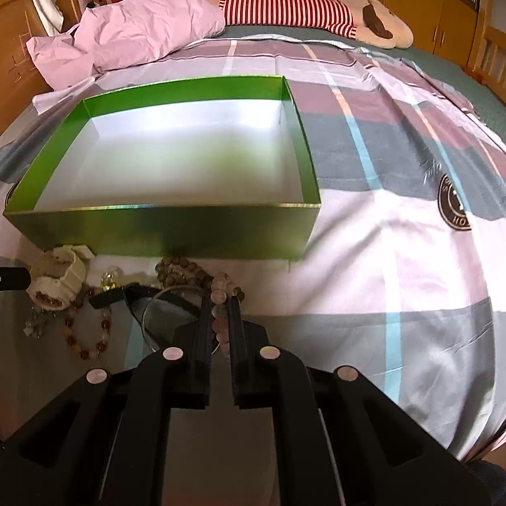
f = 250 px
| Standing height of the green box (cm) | 7.2 |
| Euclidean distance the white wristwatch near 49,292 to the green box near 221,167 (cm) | 21.6 |
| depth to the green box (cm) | 27.1 |
